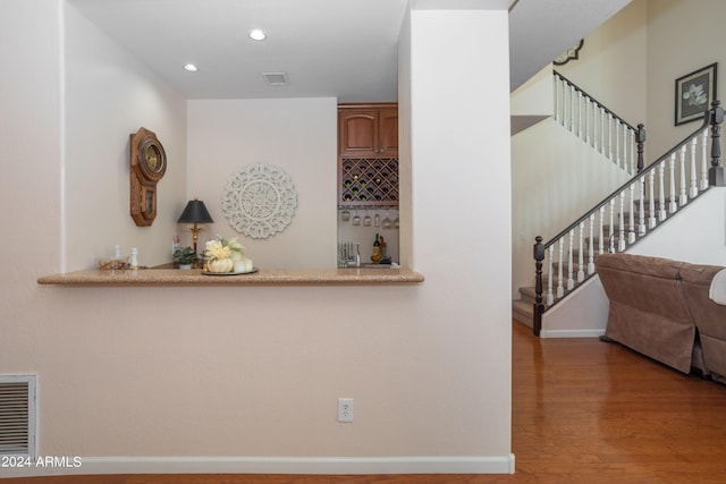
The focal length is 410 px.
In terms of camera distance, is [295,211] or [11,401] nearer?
[11,401]

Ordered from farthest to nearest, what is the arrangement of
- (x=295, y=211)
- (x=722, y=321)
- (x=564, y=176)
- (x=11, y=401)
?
(x=564, y=176) > (x=295, y=211) > (x=722, y=321) > (x=11, y=401)

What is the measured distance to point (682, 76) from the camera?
5.92m

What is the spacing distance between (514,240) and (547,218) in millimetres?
620

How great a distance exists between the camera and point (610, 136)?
6184 millimetres

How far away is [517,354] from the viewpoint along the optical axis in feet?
13.2

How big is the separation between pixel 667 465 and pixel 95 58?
4033 mm

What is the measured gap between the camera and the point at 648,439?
7.97 ft

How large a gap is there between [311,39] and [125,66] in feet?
4.45

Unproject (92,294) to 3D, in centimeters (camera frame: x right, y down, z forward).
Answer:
(-139, 27, 209)

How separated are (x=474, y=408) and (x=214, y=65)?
2999 mm

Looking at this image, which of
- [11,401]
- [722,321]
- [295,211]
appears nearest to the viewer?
[11,401]

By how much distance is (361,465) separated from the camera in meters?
2.12

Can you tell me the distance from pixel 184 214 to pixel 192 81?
1169 mm

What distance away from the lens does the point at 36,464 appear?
2.09m

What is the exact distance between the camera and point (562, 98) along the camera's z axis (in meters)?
6.20

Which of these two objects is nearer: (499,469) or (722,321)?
(499,469)

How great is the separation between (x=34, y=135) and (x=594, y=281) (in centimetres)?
519

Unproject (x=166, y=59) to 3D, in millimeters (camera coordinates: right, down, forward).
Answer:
(-1477, -1370, 3047)

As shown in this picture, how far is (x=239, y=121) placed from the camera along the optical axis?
159 inches

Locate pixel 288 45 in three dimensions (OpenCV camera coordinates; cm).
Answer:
(-51, -135, 279)

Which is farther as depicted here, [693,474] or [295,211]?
[295,211]

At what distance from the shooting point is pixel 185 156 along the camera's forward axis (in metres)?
4.01
